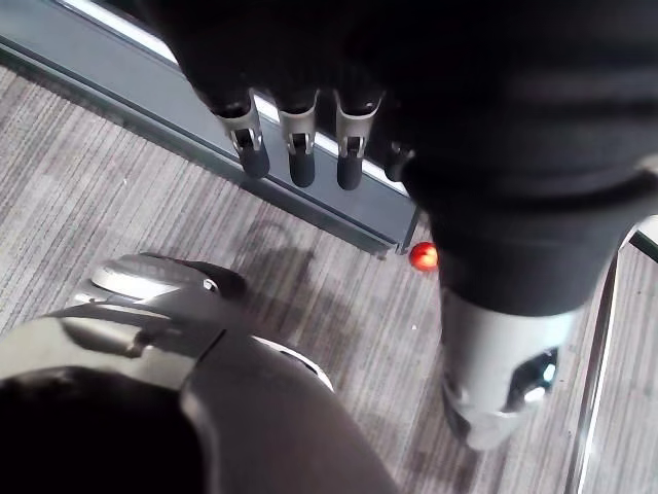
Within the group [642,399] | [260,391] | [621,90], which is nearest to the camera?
[621,90]

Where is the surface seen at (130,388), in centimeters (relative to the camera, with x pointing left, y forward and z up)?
(9.7, 14.6, -6.1)

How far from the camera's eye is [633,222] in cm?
6.3

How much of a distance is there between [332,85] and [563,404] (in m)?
0.945

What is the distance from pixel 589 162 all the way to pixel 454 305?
4.9 centimetres

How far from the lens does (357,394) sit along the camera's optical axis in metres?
0.599

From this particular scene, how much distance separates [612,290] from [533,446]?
0.385m

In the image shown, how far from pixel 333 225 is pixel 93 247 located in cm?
39.0

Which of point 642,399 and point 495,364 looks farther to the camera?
point 642,399

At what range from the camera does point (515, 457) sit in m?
0.692

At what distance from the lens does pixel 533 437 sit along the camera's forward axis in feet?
2.334

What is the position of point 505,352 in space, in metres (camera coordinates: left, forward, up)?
(-0.048, 0.091, -0.028)

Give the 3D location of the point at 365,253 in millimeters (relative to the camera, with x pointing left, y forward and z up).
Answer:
(-54, 630, 6)

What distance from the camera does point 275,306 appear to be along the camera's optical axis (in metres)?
0.571

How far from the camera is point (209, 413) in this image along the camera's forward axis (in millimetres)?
130

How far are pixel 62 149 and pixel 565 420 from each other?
3.815 ft

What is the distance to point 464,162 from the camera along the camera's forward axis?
6.4 centimetres

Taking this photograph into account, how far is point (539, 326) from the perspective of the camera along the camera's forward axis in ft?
0.275

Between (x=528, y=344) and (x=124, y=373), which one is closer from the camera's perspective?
(x=528, y=344)

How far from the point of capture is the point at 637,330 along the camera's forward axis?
2.824 ft

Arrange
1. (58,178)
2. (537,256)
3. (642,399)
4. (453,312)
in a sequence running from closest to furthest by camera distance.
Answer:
(537,256), (453,312), (58,178), (642,399)

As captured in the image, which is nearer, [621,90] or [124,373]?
[621,90]

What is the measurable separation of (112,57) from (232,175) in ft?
0.678
